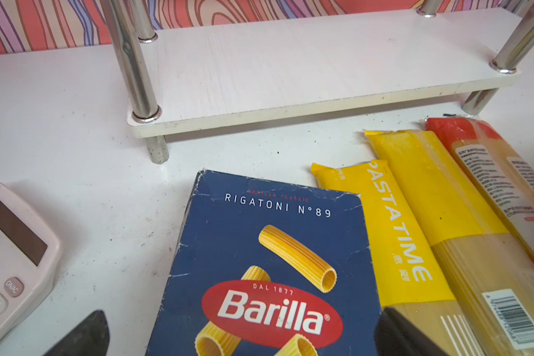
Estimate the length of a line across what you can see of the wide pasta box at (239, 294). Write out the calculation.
Physical size ≈ 13.9 cm
Endpoints: (164, 294), (377, 294)
Size in pixels = 377 − 164 = 213 px
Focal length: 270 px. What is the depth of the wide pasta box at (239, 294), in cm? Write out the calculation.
Depth = focal length × physical size ÷ size in pixels = 270 × 13.9 ÷ 213 = 17.6 cm
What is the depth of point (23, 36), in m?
0.499
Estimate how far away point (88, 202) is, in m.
0.298
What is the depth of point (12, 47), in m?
0.508
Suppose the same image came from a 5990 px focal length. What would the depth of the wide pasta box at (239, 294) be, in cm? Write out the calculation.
Depth = focal length × physical size ÷ size in pixels = 5990 × 13.9 ÷ 213 = 390.9 cm
